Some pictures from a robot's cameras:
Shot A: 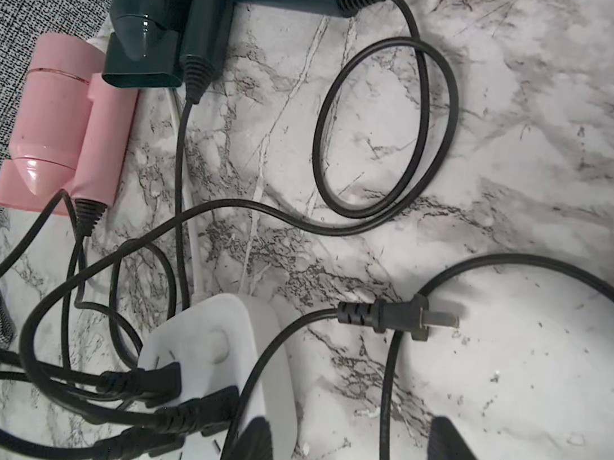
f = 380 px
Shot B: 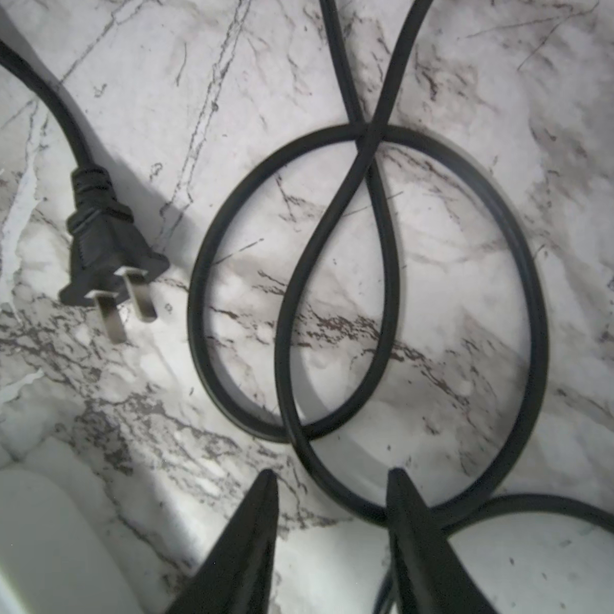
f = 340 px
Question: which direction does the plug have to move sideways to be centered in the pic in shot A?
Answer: left

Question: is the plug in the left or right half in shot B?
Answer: left

